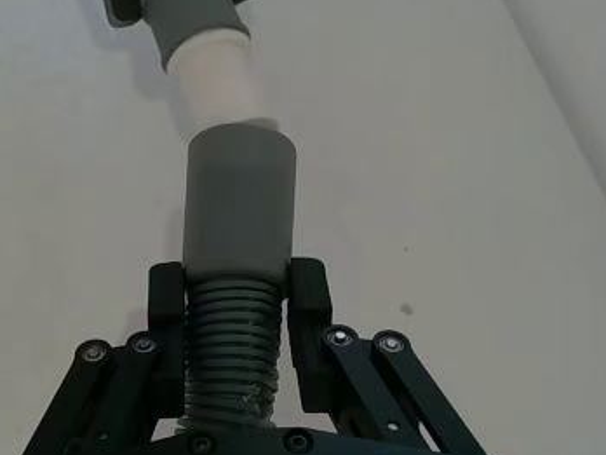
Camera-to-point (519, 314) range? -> 29.3 cm
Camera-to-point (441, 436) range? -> 13.2 cm
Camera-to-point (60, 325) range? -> 22.3 cm
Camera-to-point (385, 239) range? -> 28.6 cm
